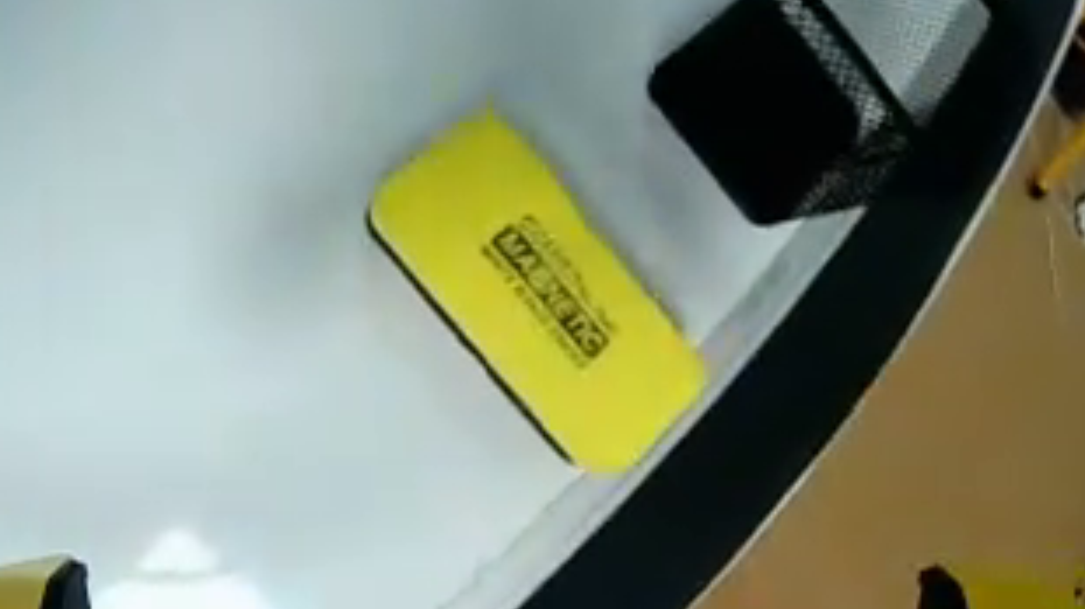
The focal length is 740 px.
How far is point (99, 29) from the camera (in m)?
0.211
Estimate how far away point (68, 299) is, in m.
0.201
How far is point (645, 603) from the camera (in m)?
0.238
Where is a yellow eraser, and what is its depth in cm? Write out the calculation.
Pixel: (481, 225)
Edge pixels: (420, 150), (657, 436)
Size in pixels = √((657 - 420)² + (436 - 150)²) = 371 px
Real size ≈ 11.0 cm
Depth = focal length · real size / size in pixels = 740 · 11.0 / 371 = 21.9 cm
